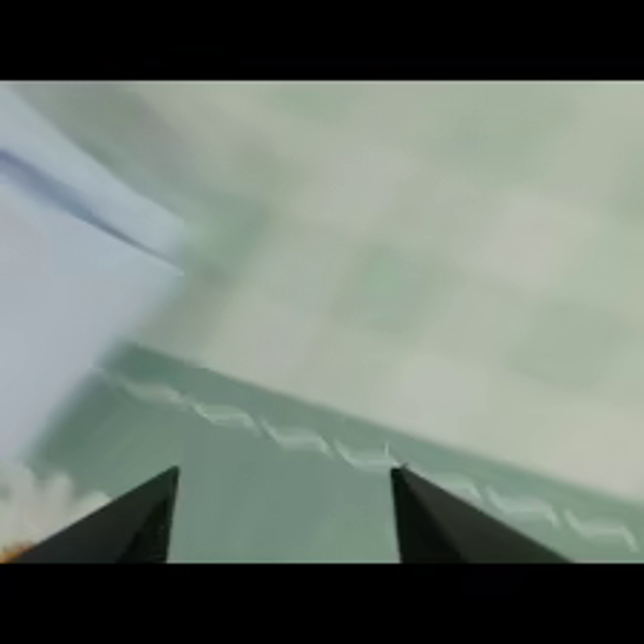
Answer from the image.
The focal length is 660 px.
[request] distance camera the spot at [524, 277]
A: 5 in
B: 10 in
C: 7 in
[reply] B
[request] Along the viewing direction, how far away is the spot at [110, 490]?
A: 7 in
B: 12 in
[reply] B
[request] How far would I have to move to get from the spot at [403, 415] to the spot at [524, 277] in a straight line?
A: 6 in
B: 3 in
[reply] B
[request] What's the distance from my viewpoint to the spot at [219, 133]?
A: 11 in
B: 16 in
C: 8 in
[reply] A
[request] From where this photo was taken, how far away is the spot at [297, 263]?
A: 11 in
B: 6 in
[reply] A
